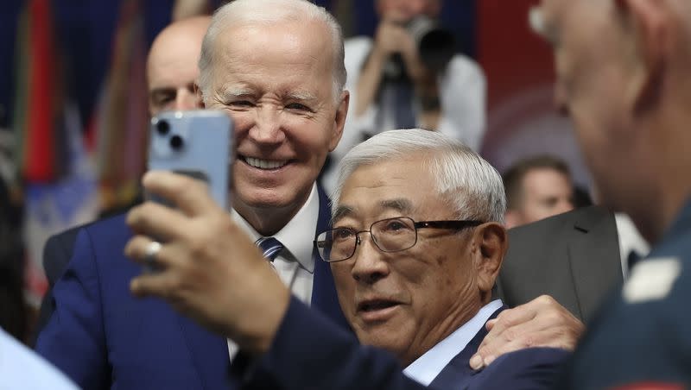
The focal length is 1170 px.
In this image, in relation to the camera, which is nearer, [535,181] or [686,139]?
[686,139]

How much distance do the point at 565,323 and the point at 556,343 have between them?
81 mm

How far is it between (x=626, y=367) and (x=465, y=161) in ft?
5.88

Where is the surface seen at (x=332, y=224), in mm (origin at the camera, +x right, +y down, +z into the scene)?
(-34, 75, 2938)

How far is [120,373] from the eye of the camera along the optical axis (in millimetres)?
2766

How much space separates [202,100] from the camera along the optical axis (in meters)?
3.09

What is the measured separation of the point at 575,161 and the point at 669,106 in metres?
4.18

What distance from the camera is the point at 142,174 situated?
17.2 feet

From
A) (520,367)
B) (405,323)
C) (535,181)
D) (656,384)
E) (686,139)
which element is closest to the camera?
(656,384)

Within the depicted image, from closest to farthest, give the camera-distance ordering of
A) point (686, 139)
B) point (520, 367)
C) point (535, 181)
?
1. point (686, 139)
2. point (520, 367)
3. point (535, 181)

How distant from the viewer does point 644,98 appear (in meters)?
1.26

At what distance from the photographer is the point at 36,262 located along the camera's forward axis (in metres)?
5.37

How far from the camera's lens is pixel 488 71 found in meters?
5.32

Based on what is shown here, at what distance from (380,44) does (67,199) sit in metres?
1.71

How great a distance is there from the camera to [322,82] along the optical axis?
3.00m

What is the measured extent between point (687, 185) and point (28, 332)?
146 inches

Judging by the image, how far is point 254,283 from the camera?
4.36 feet

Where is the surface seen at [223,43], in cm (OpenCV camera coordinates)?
(-31, -39, 300)

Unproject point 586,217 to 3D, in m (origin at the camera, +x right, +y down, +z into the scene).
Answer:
(0.71, 0.06, 3.43)

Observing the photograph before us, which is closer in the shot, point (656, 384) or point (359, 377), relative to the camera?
point (656, 384)

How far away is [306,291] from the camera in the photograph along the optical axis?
2.99m

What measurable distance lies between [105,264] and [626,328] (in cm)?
201

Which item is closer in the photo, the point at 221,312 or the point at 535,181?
the point at 221,312
